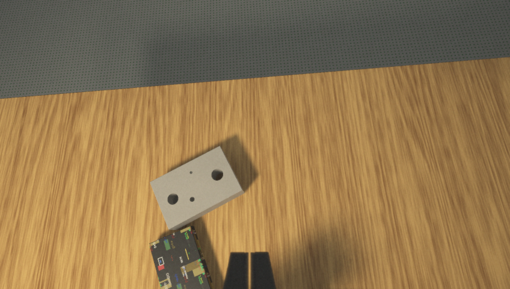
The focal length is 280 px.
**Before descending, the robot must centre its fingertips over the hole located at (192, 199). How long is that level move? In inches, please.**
4.9

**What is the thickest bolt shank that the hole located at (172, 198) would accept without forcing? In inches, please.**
0.6

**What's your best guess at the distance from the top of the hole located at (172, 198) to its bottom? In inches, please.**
0.9

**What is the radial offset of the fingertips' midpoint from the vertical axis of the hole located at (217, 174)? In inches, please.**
4.9

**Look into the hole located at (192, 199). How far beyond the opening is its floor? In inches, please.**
0.3

